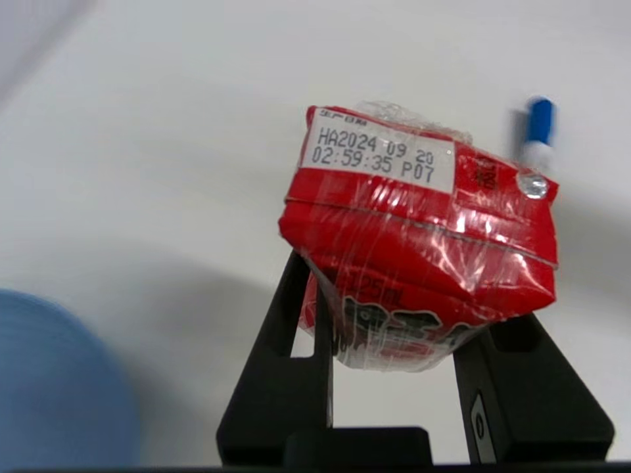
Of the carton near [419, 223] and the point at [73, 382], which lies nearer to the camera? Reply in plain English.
Going with the carton near [419, 223].

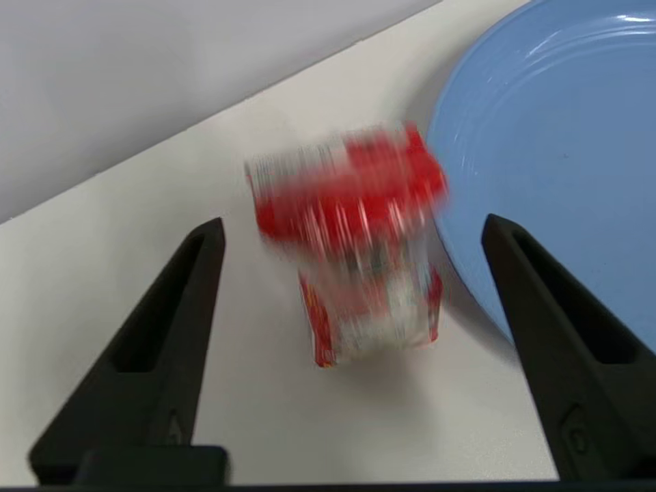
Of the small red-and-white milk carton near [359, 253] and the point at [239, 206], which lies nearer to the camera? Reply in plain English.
Going with the small red-and-white milk carton near [359, 253].

